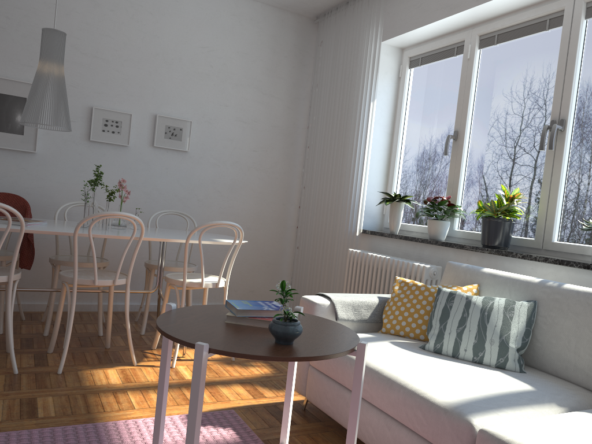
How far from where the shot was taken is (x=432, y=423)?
177 cm

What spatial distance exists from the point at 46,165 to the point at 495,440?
3773mm

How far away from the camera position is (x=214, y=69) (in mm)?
4617

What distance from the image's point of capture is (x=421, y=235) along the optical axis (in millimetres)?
3871

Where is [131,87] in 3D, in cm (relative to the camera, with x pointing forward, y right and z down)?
(430, -138, -120)

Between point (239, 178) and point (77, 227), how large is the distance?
86.1 inches

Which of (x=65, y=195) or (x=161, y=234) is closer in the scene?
(x=161, y=234)

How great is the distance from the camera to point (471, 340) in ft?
7.32

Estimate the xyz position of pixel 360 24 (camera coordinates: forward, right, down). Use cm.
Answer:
(427, 54, -172)

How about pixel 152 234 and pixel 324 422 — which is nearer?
pixel 324 422

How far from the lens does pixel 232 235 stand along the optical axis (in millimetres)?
4845

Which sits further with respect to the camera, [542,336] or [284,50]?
[284,50]

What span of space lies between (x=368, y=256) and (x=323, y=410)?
4.96 ft

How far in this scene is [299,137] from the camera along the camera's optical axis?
5084 millimetres

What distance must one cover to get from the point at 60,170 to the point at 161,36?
1413 mm

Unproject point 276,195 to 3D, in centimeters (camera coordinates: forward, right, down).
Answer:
(503, -19, -35)

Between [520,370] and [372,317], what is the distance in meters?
0.77

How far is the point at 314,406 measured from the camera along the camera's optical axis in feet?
9.02

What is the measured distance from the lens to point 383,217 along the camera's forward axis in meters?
4.29

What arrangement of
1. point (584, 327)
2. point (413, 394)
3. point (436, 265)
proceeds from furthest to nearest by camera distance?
1. point (436, 265)
2. point (584, 327)
3. point (413, 394)

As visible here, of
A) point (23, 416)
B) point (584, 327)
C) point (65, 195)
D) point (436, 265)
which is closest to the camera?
point (584, 327)

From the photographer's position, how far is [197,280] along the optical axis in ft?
10.9

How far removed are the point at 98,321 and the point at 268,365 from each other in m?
1.26
